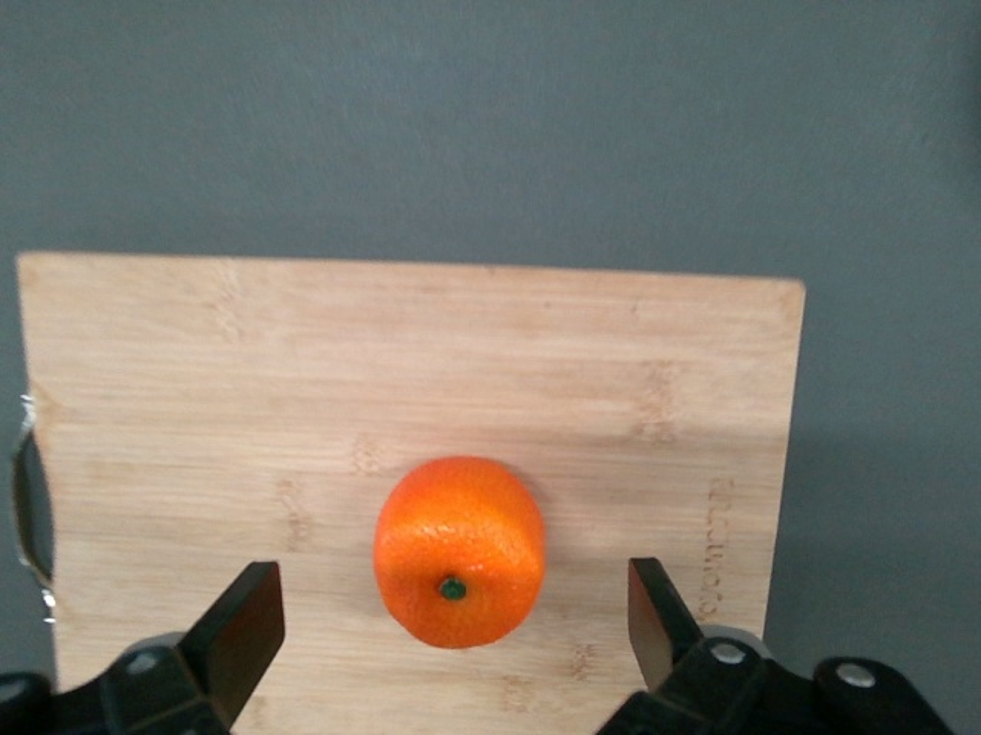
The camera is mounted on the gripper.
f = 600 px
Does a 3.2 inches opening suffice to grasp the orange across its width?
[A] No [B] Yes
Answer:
[B]
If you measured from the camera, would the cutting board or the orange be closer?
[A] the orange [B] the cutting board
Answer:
[A]
